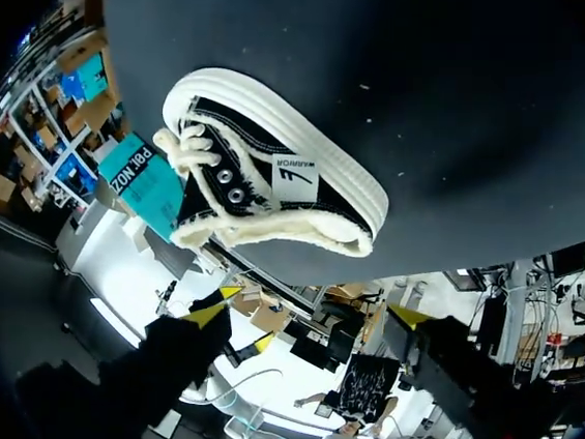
The sneaker near (270, 173) is how far from the camera?
Answer: 15.6 cm
Pixel (280, 257) is how far from the camera?
Answer: 53.9 cm
Pixel (247, 53) is how far from the camera?
Answer: 13.6 cm
Pixel (373, 204) is how far from the camera?
Answer: 16.7 cm
Pixel (180, 154) is how far from the camera?
Answer: 15.4 cm
Pixel (312, 157) is how far from the camera?
Answer: 15.7 cm
Is pixel (325, 244) more in the foreground than pixel (401, 80)? Reply YES or NO.
Answer: NO
